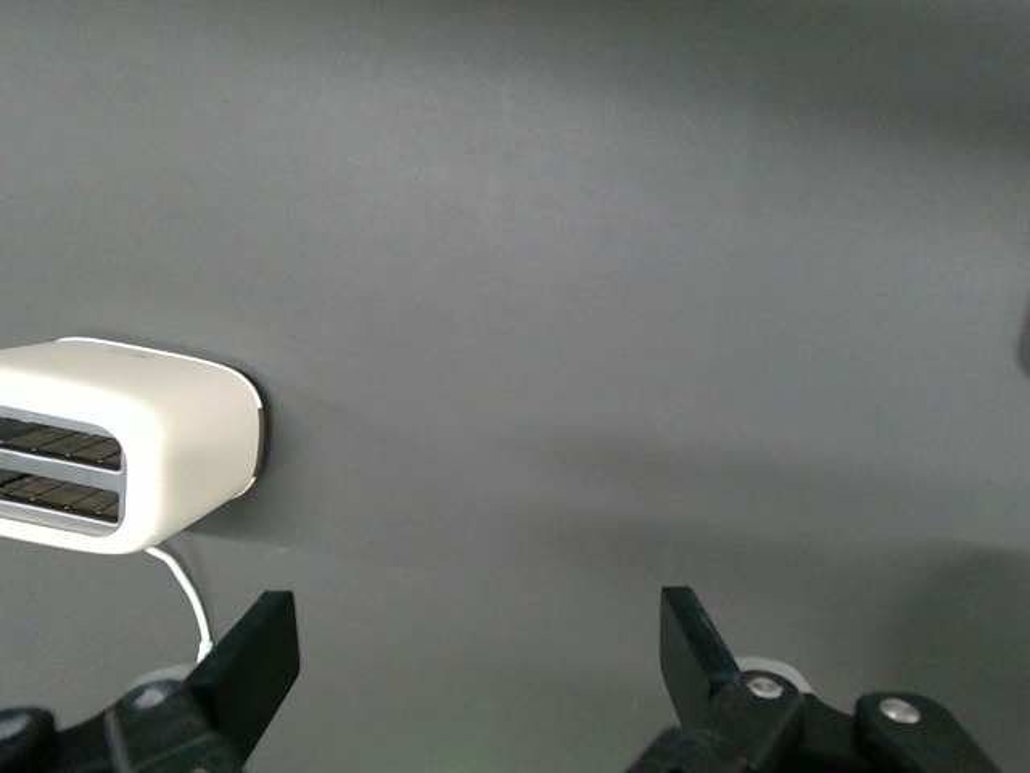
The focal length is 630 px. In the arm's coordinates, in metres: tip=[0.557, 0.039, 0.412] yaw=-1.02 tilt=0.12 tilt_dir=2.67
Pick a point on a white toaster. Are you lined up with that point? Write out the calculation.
White toaster: at (129, 443)
Going straight down, the gripper lands at: (556, 392)
Error right in the picture ~ -0.297 m
Error up in the picture ~ -0.010 m
Picture right, in the arm's axes = (cos(yaw), sin(yaw)) = (cos(-1.02), sin(-1.02)) = (0.523, -0.852)
Picture up, in the arm's axes = (-sin(yaw), cos(yaw)) = (0.852, 0.523)
Move = error right * picture right + error up * picture up = -0.297 * (0.523, -0.852) + (-0.010) * (0.852, 0.523) = (-0.164, 0.248) m
Goal = tip + move = (0.557, 0.039) + (-0.164, 0.248) = (0.393, 0.287) m
Distance to move = sqrt((-0.164)**2 + 0.248**2) = 0.297 m
Lined up (within 0.02 m)? 0.297 >= 0.02, so no
